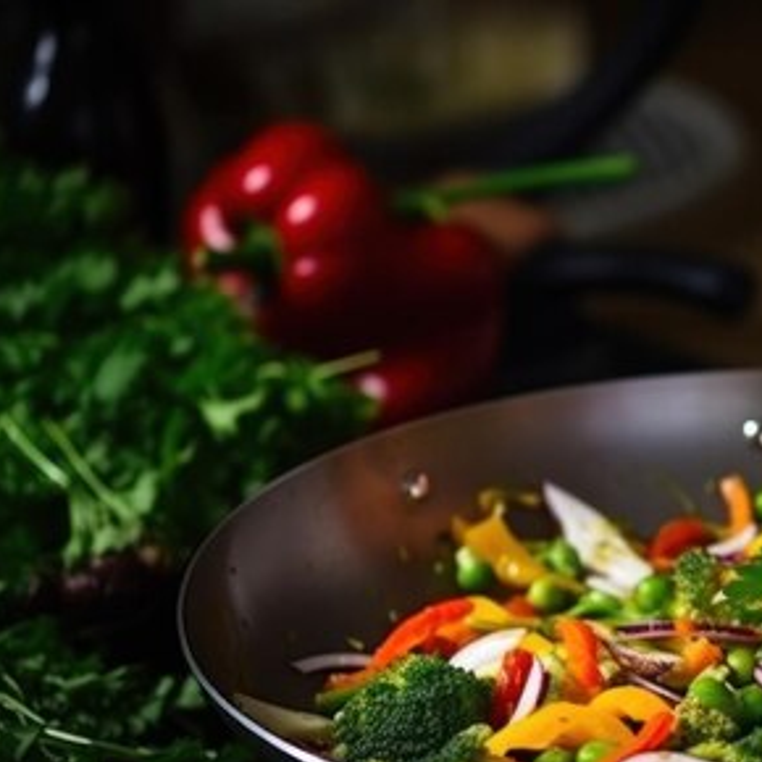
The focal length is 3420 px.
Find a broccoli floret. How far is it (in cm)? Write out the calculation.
Location: (408, 716)
Edges: (332, 755), (482, 679)
Span in the image = sqrt((482 - 332)**2 + (755 - 679)**2) = 168 px
Real span ~ 3.9 cm
Distance = focal length * real span / span in the image = 3420 * 3.9 / 168 = 79.4 cm
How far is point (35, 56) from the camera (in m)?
1.175
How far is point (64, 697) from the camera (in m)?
0.856
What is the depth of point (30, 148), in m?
1.182
